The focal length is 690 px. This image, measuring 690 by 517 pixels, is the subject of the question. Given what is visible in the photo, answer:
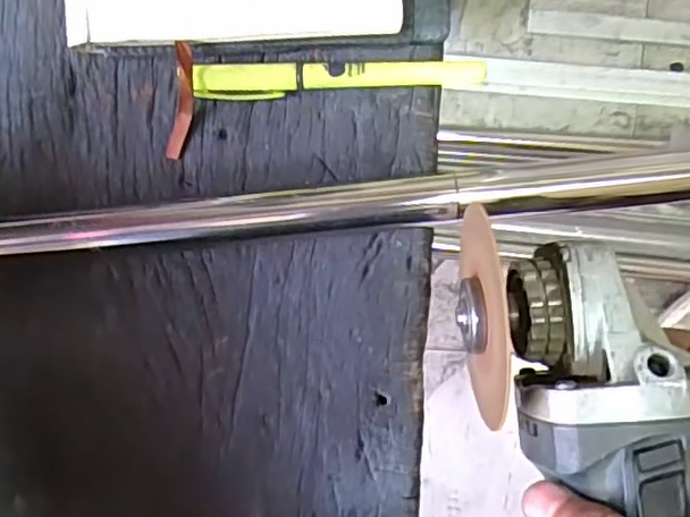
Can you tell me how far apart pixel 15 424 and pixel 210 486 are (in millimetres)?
102

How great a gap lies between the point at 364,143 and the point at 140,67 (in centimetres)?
11.2

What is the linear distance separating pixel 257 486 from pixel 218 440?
0.099 feet

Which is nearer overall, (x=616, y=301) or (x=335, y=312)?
(x=616, y=301)

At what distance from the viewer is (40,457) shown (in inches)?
13.62

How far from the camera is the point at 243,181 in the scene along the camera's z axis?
332mm

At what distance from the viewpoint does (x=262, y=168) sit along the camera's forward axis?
331 millimetres

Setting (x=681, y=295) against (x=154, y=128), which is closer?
(x=154, y=128)

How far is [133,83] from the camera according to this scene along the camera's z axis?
0.327 metres

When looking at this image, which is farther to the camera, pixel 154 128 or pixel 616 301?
pixel 154 128

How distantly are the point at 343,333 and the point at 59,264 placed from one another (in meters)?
0.141

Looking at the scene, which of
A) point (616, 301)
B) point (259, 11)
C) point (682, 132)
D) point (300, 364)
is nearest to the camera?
point (616, 301)

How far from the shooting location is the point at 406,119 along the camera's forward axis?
12.94 inches

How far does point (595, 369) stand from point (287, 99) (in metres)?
0.182

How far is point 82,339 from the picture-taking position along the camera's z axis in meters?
0.341

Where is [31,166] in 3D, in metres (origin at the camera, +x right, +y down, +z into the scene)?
(-0.150, -0.044, 0.331)

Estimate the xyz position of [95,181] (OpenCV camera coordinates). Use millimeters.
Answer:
(-119, -37, 332)

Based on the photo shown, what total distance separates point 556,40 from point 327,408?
0.517 m

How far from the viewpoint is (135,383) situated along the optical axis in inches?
13.48

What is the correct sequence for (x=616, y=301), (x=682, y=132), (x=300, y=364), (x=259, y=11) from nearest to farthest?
(x=616, y=301), (x=259, y=11), (x=300, y=364), (x=682, y=132)

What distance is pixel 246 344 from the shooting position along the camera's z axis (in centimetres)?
34.1

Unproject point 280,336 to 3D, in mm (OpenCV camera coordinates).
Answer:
(-31, 38, 339)

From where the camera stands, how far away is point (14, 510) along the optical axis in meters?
0.347
